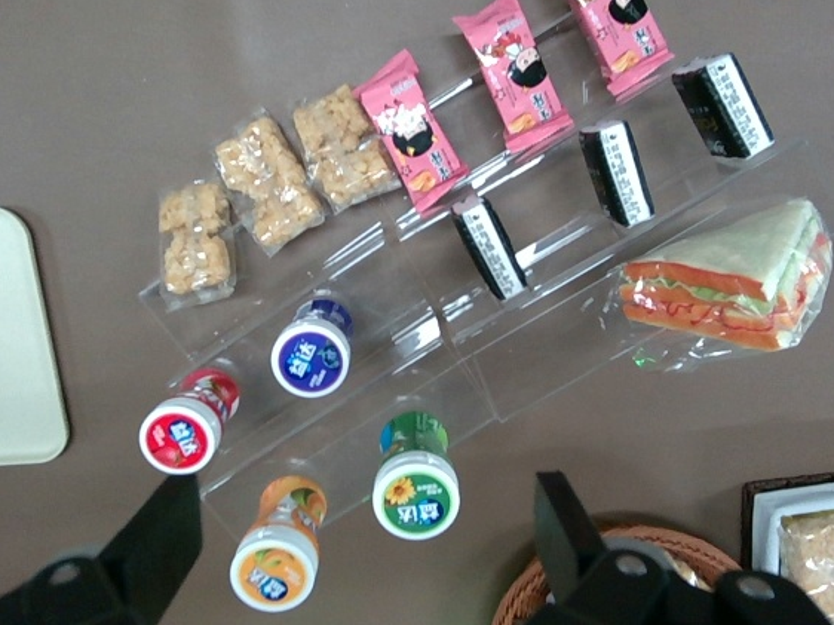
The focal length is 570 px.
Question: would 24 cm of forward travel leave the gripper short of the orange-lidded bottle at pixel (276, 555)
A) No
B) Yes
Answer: A)

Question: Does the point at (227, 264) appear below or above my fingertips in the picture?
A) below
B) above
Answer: B)

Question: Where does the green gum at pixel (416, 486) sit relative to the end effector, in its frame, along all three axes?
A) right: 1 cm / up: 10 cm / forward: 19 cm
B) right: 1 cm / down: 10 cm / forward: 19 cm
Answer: B)

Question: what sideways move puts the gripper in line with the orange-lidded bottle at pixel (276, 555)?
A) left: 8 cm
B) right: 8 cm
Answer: A)

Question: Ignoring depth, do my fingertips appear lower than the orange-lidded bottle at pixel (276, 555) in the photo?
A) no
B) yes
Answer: A)

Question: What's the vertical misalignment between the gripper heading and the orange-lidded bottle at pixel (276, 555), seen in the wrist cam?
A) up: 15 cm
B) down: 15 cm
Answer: B)

